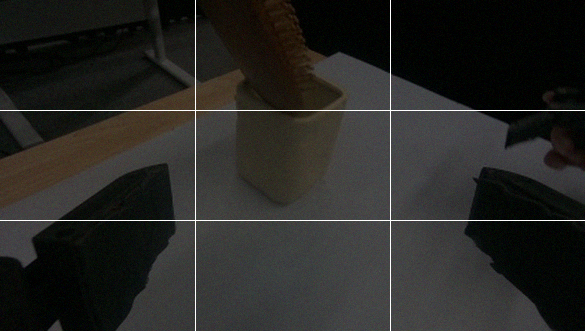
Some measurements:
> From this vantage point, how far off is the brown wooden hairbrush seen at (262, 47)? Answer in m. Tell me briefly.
0.187 metres, roughly.
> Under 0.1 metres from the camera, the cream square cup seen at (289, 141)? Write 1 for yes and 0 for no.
0
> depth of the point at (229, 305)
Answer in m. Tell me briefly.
About 0.234 metres.
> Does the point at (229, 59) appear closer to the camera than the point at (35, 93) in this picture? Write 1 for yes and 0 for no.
0
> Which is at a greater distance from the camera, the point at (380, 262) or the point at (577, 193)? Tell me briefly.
Farther: the point at (577, 193)
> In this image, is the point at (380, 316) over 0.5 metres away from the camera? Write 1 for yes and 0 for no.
0
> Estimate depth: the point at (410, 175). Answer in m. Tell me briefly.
Roughly 0.373 metres from the viewpoint.
